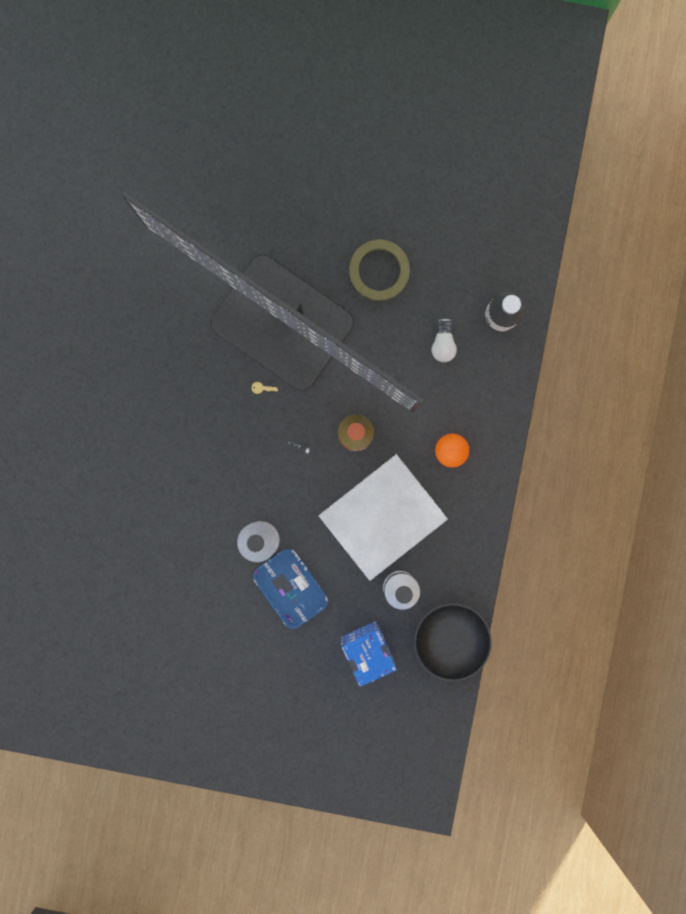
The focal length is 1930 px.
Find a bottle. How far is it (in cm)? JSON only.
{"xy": [504, 311], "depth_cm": 327.4}
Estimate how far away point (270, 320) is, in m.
3.466
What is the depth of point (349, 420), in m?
3.367
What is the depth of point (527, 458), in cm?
411.8
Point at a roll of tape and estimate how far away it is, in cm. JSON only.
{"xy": [391, 250], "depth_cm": 345.4}
